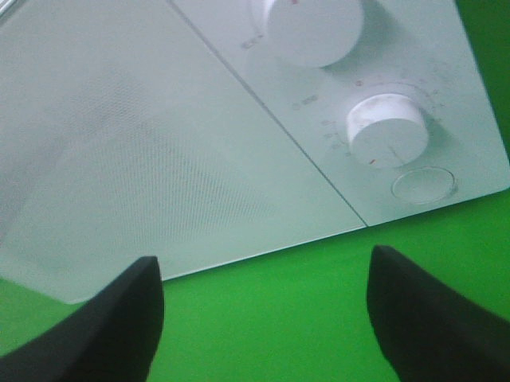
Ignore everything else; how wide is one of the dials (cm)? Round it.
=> 4
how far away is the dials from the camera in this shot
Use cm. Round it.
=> 19
